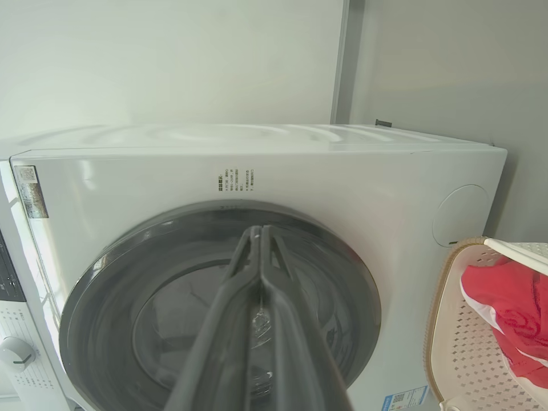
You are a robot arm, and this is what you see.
**Question:** nearer the camera? point (158,356) or point (34,190)
**Answer:** Point (34,190) sits closer.

**Question:** Give me the range from the camera to point (146,253). [centimeters]
**Answer:** Somewhere near 38.5cm.

**Question:** Distance of point (121,377) from the lens, in centimeters?
**Answer:** About 44.9cm.

**Question:** Point (354,333) or point (385,117): which one is farther away from the camera?
**Answer:** Point (385,117).

**Question:** What's the straight distance from point (385,117) over to point (354,333), in centimeters?
**Answer:** approx 64.4cm

**Question:** Please tell me the depth of point (323,56) as seen from the camera. [centimeters]
**Answer:** The camera is 94.1cm from point (323,56).

